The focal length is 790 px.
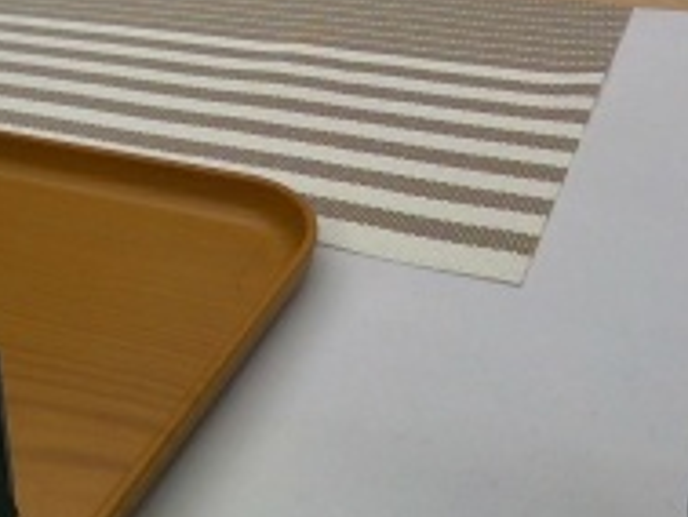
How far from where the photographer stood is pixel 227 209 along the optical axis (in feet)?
0.82

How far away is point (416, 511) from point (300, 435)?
0.107 feet

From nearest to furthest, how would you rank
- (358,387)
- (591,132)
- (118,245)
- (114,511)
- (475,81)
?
(114,511)
(358,387)
(118,245)
(591,132)
(475,81)

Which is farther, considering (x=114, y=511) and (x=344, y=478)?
(x=344, y=478)

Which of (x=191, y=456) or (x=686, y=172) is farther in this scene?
(x=686, y=172)

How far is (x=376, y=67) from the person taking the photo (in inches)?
13.93

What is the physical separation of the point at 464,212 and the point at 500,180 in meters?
0.02

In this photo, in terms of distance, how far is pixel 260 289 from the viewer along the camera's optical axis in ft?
0.72

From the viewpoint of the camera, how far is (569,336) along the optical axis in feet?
0.68

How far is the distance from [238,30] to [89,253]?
0.20 metres

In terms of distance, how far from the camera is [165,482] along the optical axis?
0.17 meters

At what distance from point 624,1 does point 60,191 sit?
0.30 meters

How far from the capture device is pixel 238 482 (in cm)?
16.7

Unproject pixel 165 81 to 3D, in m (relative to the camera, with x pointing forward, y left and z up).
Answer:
(0.347, 0.078, 0.076)

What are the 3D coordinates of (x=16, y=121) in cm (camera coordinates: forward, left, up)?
(31.8, 13.4, 5.6)

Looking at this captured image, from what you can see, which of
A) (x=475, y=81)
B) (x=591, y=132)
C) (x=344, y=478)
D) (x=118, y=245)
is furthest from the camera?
(x=475, y=81)

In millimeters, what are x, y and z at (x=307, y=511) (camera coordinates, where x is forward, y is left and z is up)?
(162, 8, -53)

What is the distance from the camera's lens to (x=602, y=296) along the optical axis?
0.724ft

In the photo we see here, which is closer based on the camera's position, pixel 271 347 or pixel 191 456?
pixel 191 456

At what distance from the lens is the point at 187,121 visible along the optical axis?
0.31 m

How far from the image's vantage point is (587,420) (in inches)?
7.23

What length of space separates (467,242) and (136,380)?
108 millimetres

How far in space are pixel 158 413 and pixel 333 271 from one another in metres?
0.07
